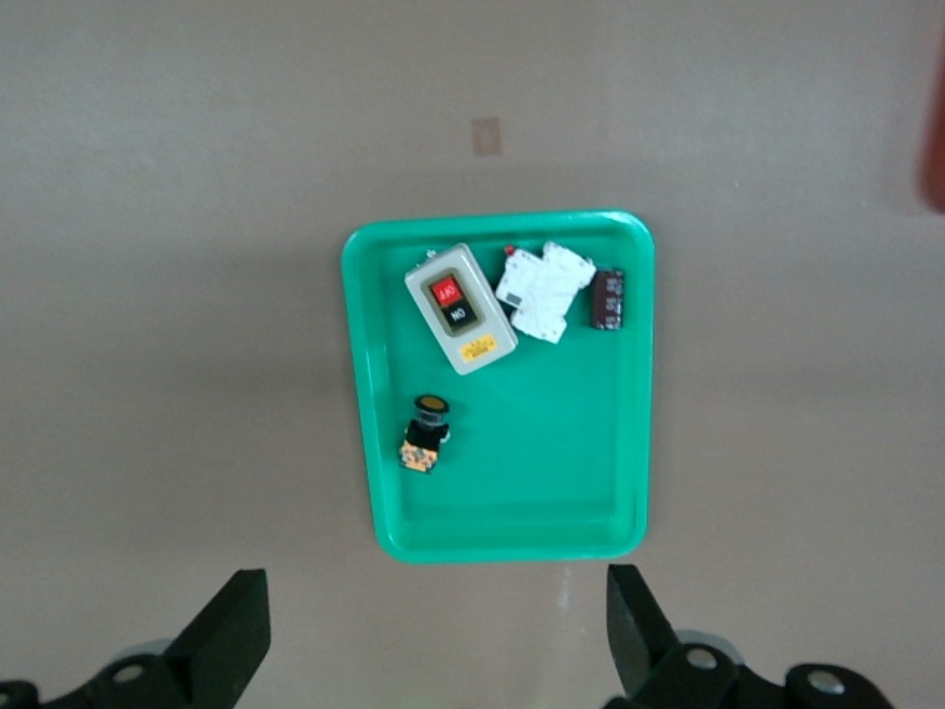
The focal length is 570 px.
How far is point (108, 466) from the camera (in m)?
0.584
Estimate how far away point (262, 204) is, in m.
0.501
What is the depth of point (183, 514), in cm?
59.8
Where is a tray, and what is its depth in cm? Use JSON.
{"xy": [539, 476], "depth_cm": 56.7}
